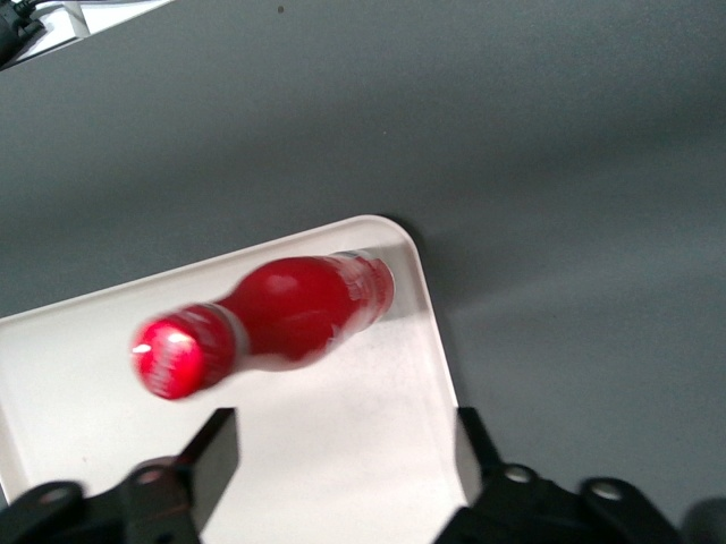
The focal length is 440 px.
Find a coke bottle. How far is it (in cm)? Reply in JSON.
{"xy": [290, 311], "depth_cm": 15.5}
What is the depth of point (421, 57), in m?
0.283
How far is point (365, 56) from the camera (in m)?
0.287
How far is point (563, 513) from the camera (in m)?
0.093
